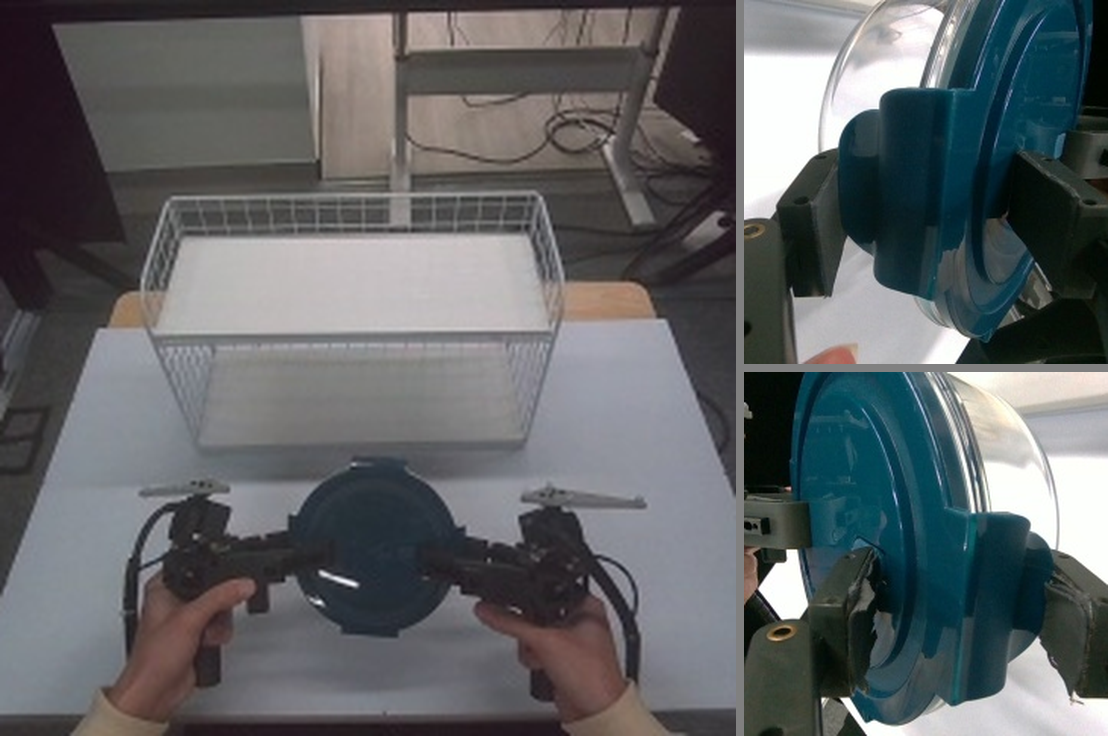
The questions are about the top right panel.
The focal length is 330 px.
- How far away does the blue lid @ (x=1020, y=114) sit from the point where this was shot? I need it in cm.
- The blue lid @ (x=1020, y=114) appears at a camera distance of 11.5 cm.
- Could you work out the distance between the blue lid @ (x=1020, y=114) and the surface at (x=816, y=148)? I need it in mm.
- A string stretched from the blue lid @ (x=1020, y=114) to the surface at (x=816, y=148) would measure 151 mm.
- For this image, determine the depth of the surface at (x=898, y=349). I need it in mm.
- From the viewpoint of this photo, the surface at (x=898, y=349) is 204 mm away.
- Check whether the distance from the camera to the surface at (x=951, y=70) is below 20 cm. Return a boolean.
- True
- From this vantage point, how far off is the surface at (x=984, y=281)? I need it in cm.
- Measured from the camera, the surface at (x=984, y=281) is 12.4 cm away.
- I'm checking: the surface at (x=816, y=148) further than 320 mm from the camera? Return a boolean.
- False
